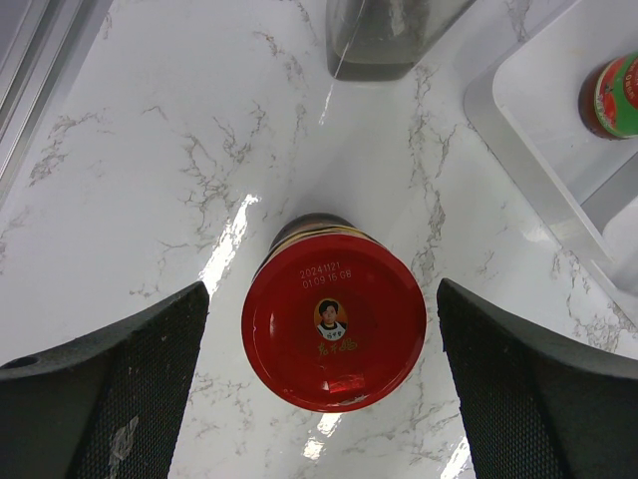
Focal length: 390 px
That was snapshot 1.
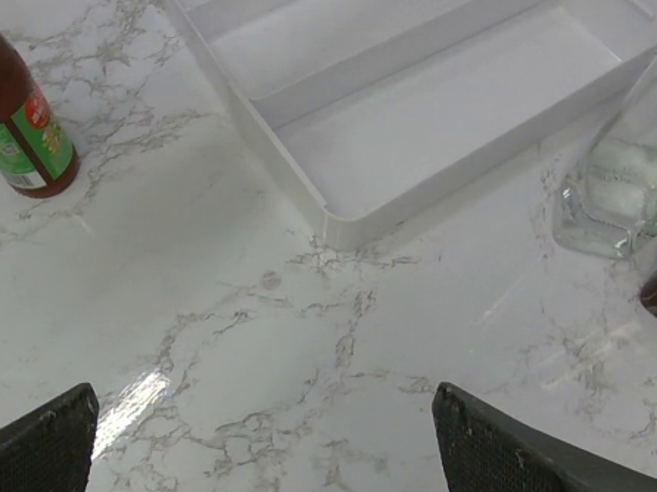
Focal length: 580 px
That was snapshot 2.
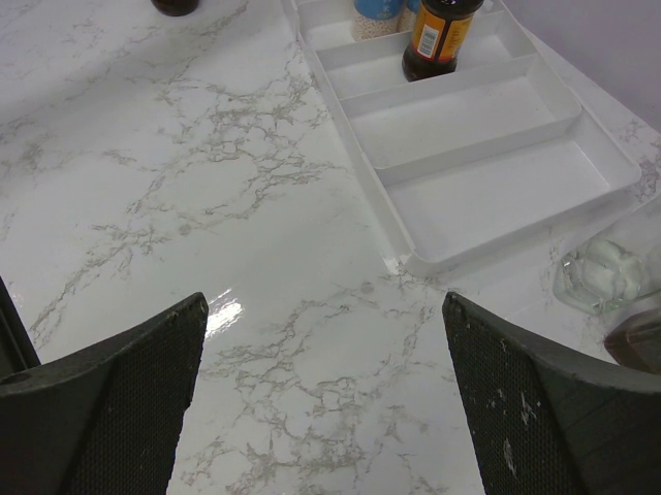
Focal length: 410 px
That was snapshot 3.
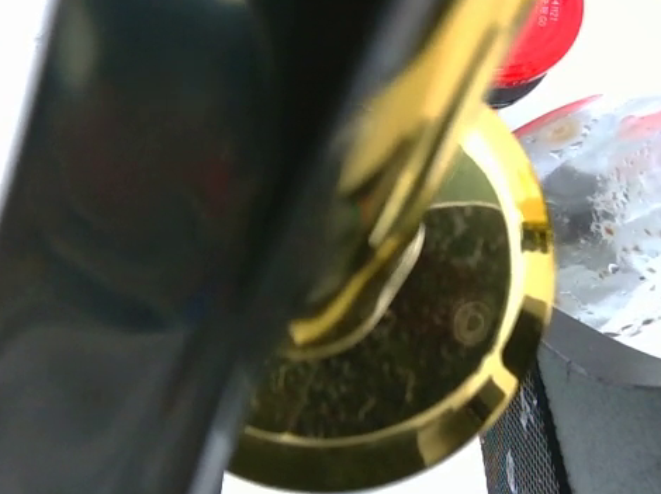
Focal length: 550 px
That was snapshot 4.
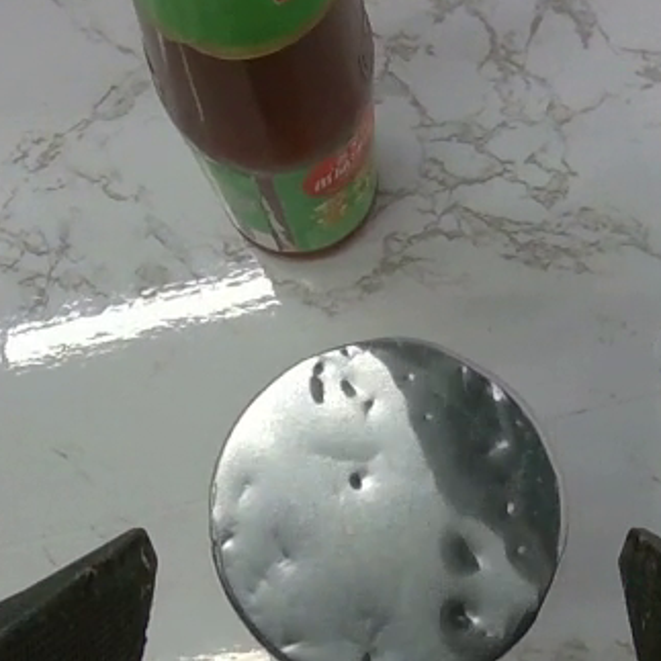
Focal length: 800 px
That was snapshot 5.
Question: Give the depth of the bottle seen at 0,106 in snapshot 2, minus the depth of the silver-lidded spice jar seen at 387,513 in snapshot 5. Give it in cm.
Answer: 20.1 cm

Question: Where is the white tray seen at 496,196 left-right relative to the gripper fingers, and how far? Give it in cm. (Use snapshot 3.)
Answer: Right by 18.8 cm

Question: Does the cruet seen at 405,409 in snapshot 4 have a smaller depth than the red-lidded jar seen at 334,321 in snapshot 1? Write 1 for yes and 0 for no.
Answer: 1

